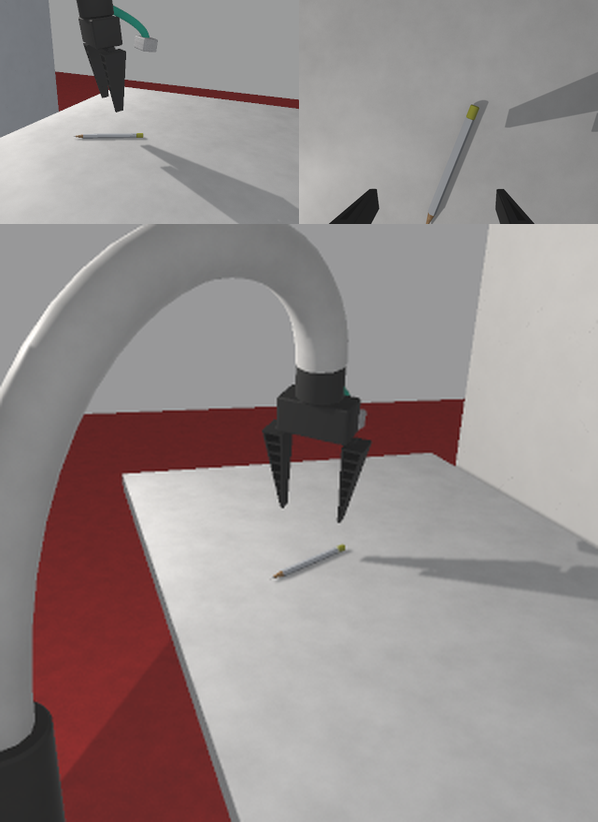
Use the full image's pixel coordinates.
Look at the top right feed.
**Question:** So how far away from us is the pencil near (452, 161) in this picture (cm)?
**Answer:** approximately 17.2 centimeters

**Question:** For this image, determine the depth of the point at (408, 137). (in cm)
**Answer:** approximately 18.4 centimeters

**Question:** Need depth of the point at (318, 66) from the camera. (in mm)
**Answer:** approximately 189 millimeters

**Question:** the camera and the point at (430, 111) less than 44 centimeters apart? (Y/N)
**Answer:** Y

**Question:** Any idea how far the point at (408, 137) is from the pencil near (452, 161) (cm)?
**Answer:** approximately 5.5 centimeters

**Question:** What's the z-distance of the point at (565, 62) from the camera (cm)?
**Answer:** approximately 16.6 centimeters

